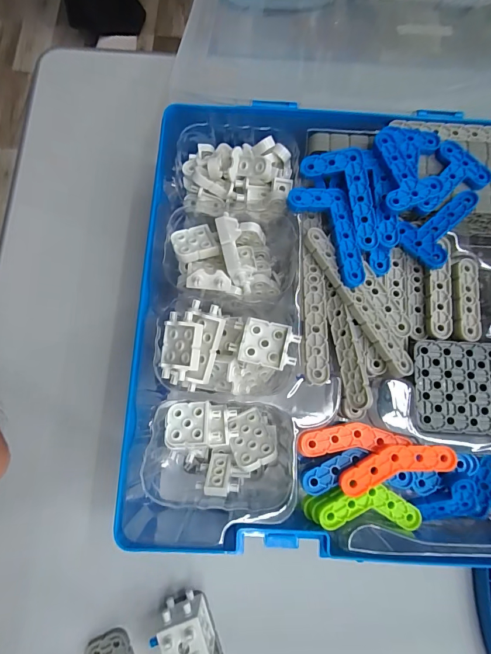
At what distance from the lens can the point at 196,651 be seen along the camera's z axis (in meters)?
0.195

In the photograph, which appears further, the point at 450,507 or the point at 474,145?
the point at 474,145

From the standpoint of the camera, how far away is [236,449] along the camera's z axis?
0.211 meters

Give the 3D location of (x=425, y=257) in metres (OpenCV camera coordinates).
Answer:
(0.106, -0.041, 0.205)

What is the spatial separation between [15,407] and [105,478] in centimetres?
8.7

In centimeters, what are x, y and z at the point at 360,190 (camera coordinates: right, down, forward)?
(6.8, -8.1, 20.7)

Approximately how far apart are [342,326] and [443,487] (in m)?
0.105

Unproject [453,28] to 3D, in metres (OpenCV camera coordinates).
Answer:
(0.235, -0.337, 0.396)

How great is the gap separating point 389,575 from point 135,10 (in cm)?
153.7

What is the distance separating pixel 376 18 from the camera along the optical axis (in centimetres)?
38.9

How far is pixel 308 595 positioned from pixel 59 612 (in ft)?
0.535

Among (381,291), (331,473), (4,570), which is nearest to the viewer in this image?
(331,473)

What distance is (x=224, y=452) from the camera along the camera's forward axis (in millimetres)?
217

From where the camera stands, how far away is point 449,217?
0.680 ft

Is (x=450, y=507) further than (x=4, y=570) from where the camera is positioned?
No

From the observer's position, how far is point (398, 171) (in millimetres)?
207

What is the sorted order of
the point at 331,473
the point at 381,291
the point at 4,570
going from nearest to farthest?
1. the point at 331,473
2. the point at 381,291
3. the point at 4,570

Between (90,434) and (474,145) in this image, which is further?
(90,434)

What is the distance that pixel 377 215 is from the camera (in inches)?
8.13

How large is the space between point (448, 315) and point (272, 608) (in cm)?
21.7

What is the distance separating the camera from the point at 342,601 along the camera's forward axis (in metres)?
0.232

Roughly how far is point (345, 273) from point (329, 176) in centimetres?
6.3

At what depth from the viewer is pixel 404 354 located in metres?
0.199
